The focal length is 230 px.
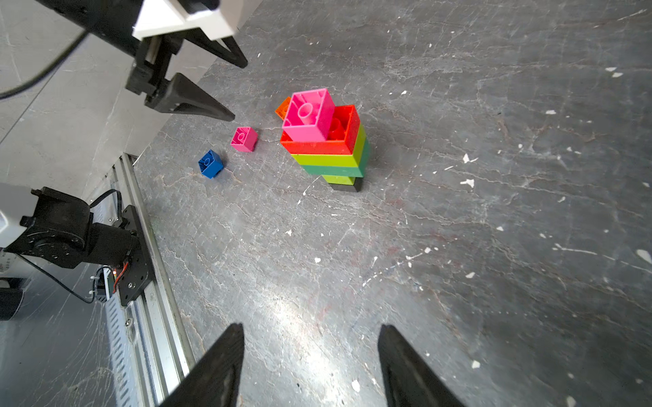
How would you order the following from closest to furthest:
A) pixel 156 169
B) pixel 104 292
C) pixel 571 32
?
pixel 571 32, pixel 104 292, pixel 156 169

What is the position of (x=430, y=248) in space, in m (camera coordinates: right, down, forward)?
(0.109, 0.039, 0.216)

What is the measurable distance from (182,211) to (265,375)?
294 millimetres

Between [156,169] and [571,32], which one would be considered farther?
[156,169]

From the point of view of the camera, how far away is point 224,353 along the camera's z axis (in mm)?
76

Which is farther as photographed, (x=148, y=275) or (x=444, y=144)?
(x=148, y=275)

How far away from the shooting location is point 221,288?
0.311 m

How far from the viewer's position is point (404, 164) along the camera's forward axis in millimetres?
254

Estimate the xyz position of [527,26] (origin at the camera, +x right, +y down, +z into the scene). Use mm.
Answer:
(228, -176, 244)

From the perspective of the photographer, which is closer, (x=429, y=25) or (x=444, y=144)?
(x=444, y=144)

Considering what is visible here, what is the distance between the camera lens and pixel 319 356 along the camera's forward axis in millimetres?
227

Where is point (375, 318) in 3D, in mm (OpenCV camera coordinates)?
(58, 101, 216)

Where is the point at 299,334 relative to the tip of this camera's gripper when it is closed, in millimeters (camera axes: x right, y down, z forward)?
(-18, 79, 148)

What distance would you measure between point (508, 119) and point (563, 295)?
5.93 inches

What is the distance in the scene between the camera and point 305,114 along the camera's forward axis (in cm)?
18.8

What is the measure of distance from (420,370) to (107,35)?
31.0 cm

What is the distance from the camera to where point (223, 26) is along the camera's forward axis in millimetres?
175

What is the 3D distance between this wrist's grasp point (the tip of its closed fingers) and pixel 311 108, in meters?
0.149

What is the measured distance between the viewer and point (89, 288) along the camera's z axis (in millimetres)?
450

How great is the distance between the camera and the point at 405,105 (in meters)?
0.279

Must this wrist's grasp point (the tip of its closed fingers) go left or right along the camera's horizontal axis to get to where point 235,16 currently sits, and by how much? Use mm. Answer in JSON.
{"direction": "left", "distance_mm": 63}

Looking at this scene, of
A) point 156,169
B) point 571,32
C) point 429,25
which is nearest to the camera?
point 571,32

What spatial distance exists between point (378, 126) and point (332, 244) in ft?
0.486

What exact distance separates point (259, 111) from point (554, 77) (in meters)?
0.379

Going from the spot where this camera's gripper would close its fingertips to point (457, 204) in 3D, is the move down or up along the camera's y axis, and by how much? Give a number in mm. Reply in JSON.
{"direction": "up", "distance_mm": 50}

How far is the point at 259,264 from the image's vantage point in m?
0.296

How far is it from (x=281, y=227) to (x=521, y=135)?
268 mm
